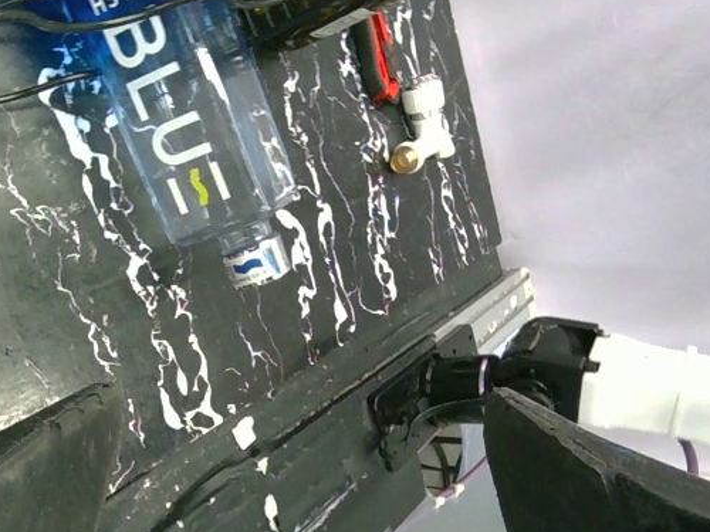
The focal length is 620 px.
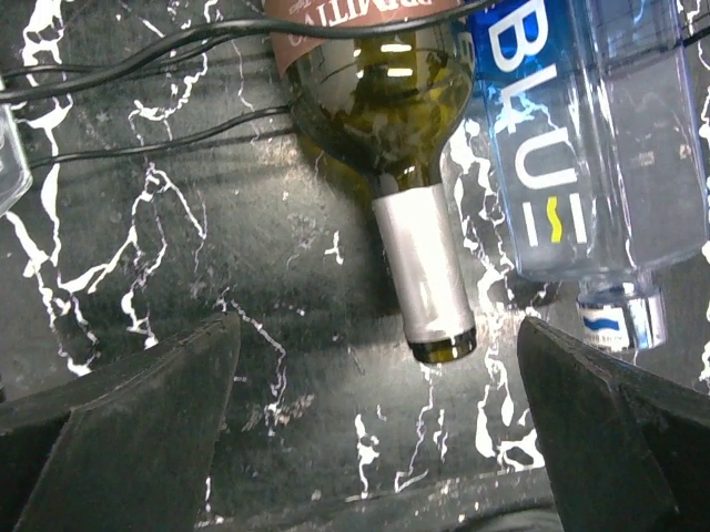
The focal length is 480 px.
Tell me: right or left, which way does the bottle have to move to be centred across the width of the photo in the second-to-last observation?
right
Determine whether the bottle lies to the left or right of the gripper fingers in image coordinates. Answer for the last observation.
right
